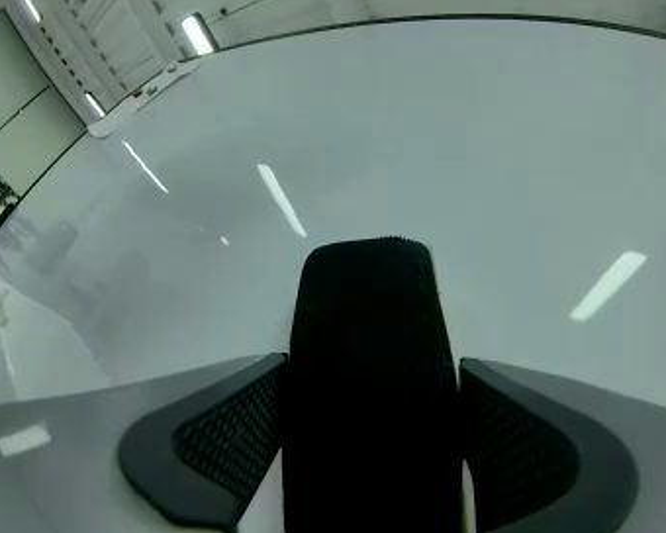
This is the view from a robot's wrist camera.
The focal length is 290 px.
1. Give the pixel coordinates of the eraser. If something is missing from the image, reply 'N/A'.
(369, 320)
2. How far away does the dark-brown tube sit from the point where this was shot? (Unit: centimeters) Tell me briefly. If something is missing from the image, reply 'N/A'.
N/A
